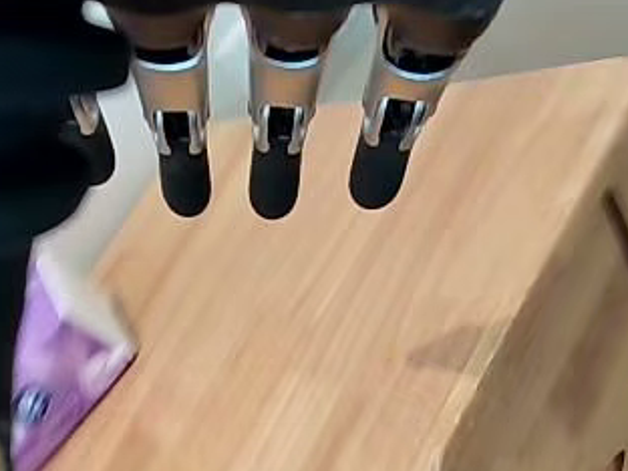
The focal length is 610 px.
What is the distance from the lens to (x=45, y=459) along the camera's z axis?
19.27 inches

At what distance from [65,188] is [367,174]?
0.139 m

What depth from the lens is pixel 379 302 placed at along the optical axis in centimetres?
36.3

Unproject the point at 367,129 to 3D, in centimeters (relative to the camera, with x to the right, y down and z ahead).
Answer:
(1.4, -2.8, 17.6)

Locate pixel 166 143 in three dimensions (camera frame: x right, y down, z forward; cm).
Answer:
(-4.0, -2.4, 16.7)

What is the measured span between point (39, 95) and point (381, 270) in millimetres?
328

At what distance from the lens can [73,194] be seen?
6.5cm

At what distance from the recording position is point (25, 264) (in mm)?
66

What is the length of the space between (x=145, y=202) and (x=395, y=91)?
0.588 meters

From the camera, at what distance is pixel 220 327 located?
1.500ft

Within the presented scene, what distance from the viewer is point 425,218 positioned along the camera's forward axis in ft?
1.256

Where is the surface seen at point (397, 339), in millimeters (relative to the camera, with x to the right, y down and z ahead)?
(46, 57, 337)

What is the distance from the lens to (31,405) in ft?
1.584

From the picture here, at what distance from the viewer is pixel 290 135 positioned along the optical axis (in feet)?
0.602

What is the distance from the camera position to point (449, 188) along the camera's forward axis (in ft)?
1.273
